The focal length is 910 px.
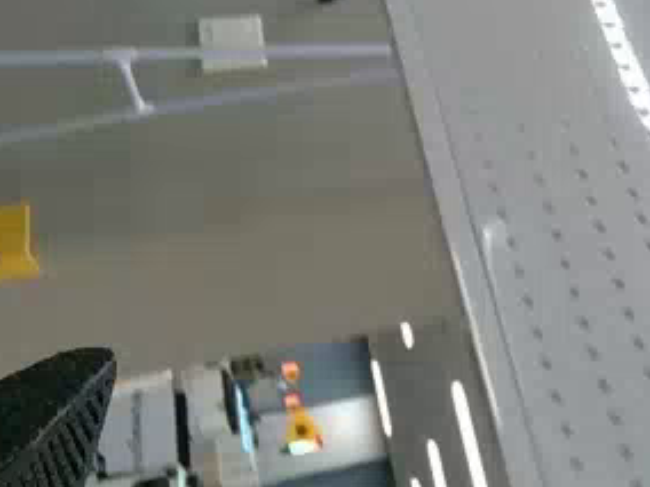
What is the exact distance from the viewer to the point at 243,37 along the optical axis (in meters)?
1.738

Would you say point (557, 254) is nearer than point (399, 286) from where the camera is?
Yes

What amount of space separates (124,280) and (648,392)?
1.419m

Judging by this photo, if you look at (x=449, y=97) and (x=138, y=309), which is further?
(x=138, y=309)

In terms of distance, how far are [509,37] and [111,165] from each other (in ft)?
4.036

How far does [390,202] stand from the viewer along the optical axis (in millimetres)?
1653

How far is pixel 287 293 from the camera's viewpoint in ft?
6.423

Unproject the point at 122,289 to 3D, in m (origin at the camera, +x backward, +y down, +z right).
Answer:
(-1.784, 0.079, -0.369)

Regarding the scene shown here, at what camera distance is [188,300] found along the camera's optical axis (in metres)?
1.893

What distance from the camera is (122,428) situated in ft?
14.393

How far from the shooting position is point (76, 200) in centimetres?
162.4

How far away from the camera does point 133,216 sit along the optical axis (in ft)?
5.285

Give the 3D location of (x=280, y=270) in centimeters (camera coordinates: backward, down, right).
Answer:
(-184.7, 5.0, -8.3)

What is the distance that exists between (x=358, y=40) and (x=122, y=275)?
61.6cm

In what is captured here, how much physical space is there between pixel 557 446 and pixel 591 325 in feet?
0.207

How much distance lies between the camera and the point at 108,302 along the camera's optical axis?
183.1cm

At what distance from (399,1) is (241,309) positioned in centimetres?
152.2

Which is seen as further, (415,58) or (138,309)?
(138,309)

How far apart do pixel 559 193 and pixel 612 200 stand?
1.16 inches

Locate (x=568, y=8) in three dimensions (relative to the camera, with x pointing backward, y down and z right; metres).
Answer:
(-0.527, -0.144, 0.148)

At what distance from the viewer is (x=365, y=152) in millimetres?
1647
